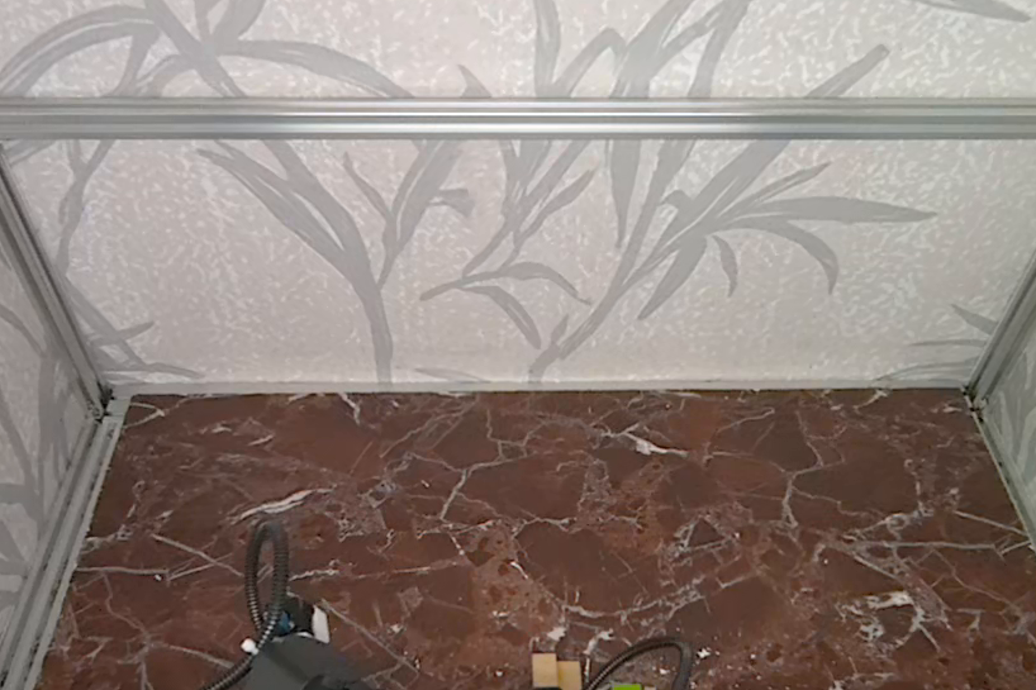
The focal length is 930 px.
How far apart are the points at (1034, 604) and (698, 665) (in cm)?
39.2
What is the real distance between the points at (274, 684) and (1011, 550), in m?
0.895
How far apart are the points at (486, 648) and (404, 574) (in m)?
0.134
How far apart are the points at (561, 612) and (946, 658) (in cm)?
41.1
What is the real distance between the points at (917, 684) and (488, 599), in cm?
46.0
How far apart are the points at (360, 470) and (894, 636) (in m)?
0.645
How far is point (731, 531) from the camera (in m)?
1.100
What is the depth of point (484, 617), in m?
1.024
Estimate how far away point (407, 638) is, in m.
1.007
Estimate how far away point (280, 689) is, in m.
0.572
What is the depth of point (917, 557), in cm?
107.4
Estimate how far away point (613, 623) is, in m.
1.020
